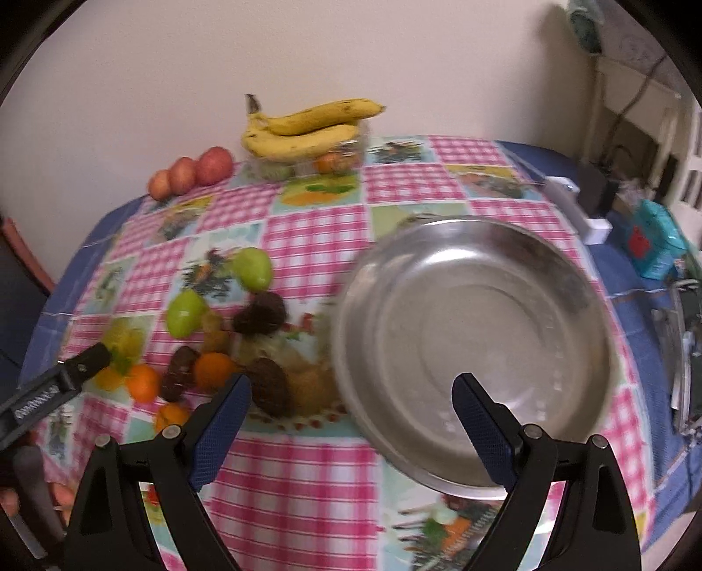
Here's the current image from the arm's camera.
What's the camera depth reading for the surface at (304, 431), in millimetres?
approx. 176 millimetres

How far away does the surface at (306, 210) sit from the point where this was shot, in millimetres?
approx. 314 millimetres

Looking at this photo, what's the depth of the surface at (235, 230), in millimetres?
approx. 320 millimetres

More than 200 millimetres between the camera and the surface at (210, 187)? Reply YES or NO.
YES

